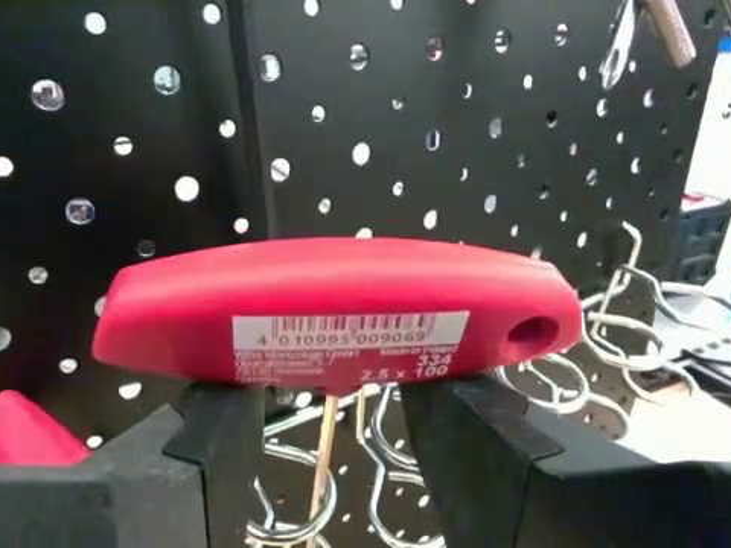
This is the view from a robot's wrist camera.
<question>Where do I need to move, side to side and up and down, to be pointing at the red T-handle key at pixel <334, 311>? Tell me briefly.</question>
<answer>The offset is 3 millimeters to the left and 23 millimeters up.</answer>
